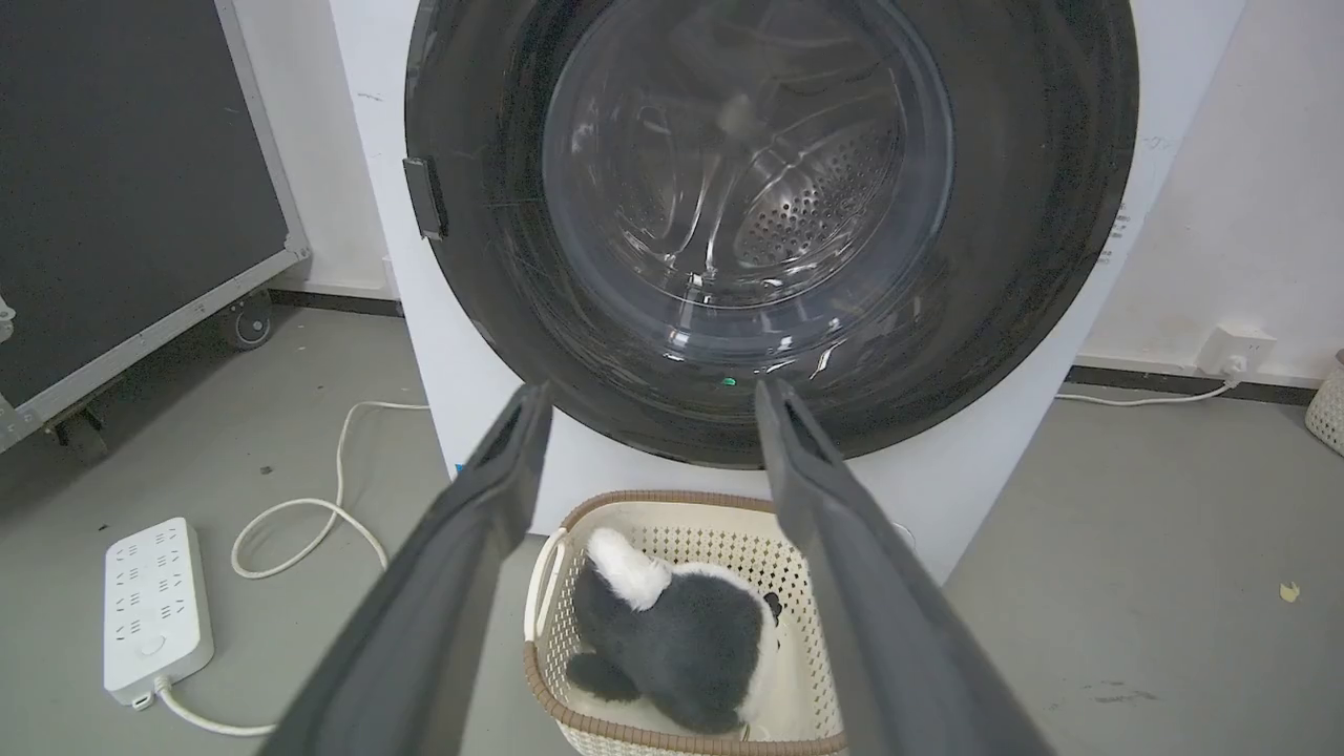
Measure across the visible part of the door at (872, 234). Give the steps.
True span ≈ 47.4 cm
Endpoints: (441, 234), (1107, 234)
Span in pixels = 1107 - 441 = 666 px
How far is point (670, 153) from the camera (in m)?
0.408
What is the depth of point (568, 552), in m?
0.525
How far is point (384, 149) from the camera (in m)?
0.403
